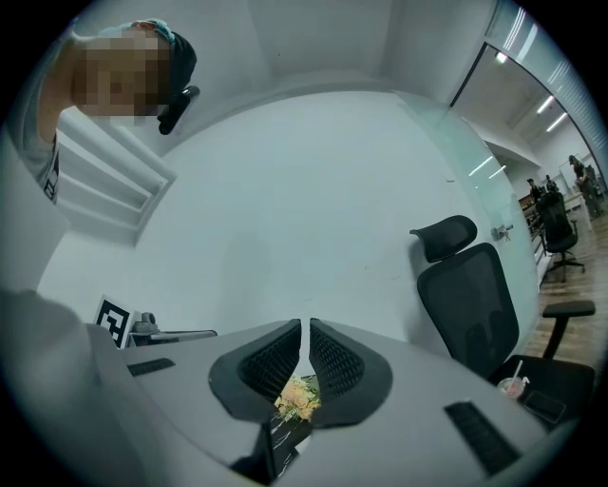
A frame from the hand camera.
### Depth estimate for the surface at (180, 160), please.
863 millimetres

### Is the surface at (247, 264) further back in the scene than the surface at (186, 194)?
no

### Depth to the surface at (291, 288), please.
585 millimetres

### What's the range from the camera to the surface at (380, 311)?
530 millimetres

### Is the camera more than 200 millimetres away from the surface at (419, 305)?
yes

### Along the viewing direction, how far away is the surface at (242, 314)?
577 millimetres

